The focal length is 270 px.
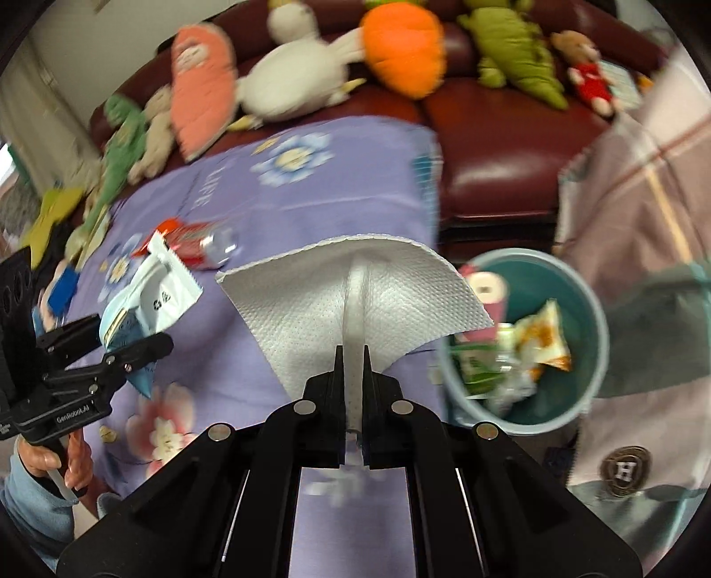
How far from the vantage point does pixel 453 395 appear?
0.835ft

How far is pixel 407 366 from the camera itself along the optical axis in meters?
0.23

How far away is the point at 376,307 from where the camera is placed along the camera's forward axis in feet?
0.42

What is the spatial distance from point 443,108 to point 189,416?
771 millimetres

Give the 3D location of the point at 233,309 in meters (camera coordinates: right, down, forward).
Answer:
(-0.135, 0.026, 0.290)

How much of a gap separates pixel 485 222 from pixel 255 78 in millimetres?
631

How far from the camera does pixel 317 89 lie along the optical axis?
1.660ft

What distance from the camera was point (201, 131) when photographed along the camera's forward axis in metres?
0.67

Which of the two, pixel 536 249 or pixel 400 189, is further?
pixel 536 249

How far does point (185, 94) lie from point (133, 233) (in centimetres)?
54.6

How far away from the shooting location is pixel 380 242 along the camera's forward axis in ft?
0.38

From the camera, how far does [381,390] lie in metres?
0.09

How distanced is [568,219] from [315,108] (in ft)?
1.94

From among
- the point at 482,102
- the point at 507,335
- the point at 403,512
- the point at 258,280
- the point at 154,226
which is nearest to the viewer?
the point at 258,280

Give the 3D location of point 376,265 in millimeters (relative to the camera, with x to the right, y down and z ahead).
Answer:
(11, -10, 124)

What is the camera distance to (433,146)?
1.466ft

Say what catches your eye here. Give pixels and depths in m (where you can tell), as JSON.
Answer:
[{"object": "white napkin", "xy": [356, 289], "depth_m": 0.122}, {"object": "bin", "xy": [596, 311]}]

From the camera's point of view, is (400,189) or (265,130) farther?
(265,130)
